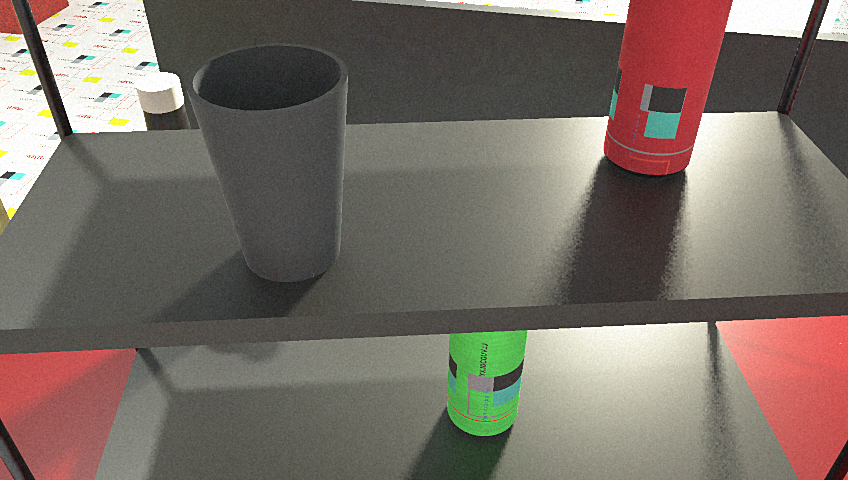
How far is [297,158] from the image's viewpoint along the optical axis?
0.31 metres

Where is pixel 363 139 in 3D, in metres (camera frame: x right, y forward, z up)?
(-0.040, 0.475, 0.066)

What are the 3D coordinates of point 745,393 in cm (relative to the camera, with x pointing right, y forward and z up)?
(25.1, 56.4, -12.0)

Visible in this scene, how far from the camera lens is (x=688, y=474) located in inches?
19.98

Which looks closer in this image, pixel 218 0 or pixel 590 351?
pixel 590 351

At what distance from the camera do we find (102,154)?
45.9 centimetres

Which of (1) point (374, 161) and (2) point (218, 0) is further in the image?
(2) point (218, 0)

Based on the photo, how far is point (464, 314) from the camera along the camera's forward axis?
35.1 centimetres

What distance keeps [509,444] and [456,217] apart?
0.676ft

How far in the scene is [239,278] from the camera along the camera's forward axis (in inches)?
14.42

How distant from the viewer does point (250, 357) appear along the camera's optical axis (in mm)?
593

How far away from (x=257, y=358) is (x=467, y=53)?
0.48 m

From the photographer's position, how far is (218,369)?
583 millimetres

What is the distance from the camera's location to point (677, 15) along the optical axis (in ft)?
1.23

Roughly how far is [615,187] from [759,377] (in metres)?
0.28

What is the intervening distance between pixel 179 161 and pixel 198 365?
20.3 centimetres

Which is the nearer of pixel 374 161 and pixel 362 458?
pixel 374 161
